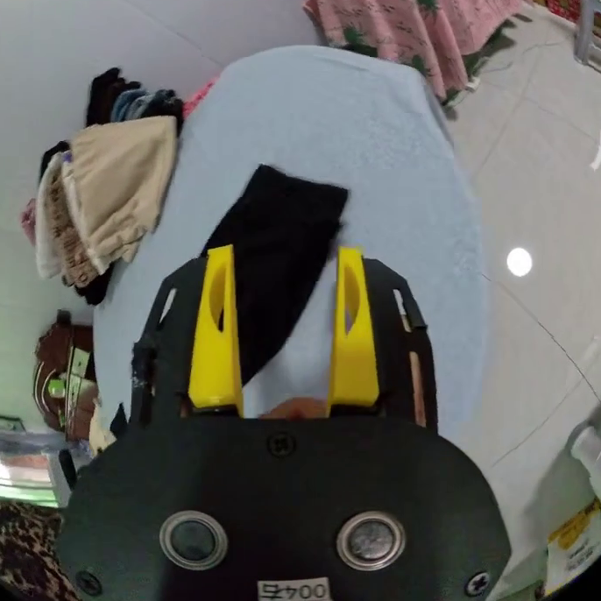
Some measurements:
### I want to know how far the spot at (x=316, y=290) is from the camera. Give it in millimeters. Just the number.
291

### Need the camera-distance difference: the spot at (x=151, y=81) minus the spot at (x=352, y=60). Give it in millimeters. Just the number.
353

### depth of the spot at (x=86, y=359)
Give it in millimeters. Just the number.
1296

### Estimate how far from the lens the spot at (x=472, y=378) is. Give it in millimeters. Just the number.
193

